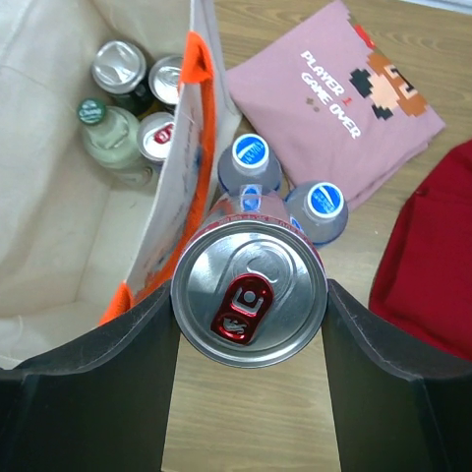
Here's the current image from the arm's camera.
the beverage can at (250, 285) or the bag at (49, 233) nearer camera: the beverage can
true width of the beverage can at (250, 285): 5 cm
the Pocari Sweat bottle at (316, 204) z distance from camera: 31 cm
